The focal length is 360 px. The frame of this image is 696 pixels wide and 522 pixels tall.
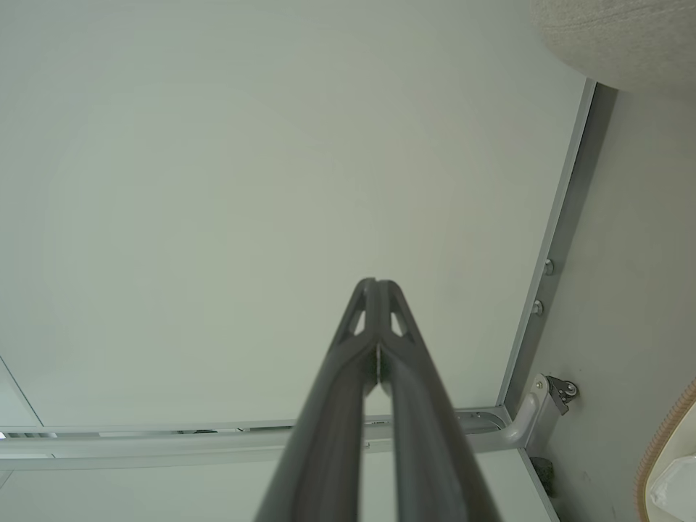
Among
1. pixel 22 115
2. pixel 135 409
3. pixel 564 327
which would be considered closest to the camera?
pixel 22 115

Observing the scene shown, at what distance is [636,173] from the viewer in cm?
55.0

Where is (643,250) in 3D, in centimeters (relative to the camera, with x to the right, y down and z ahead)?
(47.6, -1.7, 54.0)

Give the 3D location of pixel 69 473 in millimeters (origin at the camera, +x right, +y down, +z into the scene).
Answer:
(-606, 464, 773)

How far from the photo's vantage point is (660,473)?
36.7 cm

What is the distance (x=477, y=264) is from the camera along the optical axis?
2.352ft

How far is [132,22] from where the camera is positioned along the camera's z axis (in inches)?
20.01

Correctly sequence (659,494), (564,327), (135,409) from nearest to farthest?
1. (659,494)
2. (564,327)
3. (135,409)

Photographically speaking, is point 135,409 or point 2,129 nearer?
point 2,129

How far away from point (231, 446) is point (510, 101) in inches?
36.03

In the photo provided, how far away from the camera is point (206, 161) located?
1.980 ft

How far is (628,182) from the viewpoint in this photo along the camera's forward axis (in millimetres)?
568

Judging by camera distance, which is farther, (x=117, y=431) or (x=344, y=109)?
(x=117, y=431)

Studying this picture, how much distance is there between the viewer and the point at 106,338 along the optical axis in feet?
2.47

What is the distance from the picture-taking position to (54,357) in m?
0.77

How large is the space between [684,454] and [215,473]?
82.0cm

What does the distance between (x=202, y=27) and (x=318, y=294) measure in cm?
48.8

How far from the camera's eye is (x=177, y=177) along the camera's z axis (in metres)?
0.61

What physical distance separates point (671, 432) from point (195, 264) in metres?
0.74

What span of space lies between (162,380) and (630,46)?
0.94 metres

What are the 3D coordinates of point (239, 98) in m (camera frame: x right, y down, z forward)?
(-0.170, -0.255, 0.563)

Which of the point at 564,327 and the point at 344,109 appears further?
the point at 564,327

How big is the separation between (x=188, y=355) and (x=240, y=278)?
0.23m
